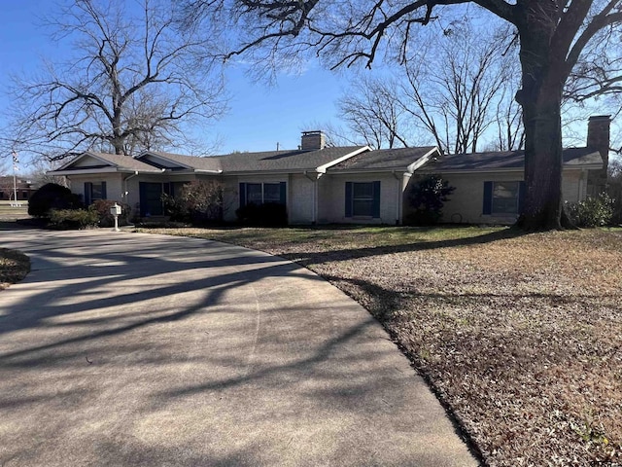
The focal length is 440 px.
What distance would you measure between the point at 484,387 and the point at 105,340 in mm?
3634

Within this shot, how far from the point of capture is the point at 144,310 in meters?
5.60

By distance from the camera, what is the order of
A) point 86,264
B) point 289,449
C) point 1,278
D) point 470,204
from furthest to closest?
1. point 470,204
2. point 86,264
3. point 1,278
4. point 289,449

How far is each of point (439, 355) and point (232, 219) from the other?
54.9 feet

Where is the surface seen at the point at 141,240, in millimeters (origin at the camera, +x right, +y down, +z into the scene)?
(-4999, 215, 13000)

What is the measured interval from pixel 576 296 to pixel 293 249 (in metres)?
6.34

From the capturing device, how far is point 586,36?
1311 cm

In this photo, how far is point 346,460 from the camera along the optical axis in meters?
2.52

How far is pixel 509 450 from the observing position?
8.46ft

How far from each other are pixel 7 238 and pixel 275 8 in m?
11.2

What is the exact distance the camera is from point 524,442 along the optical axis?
8.73 ft

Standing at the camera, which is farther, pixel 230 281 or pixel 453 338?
pixel 230 281

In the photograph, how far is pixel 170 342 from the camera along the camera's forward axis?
4445 mm

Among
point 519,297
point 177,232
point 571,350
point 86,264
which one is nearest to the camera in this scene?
point 571,350

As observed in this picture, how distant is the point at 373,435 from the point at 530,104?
1336cm

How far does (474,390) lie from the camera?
3.35m

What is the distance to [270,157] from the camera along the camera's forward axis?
2159 cm

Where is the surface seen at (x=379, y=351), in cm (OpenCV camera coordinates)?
(66, 113, 423)

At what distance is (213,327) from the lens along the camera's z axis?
495 centimetres

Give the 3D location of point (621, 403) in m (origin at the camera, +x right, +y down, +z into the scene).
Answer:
(2.20, 1.20, 3.13)

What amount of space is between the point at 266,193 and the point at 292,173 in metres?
1.69

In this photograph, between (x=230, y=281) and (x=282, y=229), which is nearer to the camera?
(x=230, y=281)

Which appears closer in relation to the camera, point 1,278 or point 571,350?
point 571,350
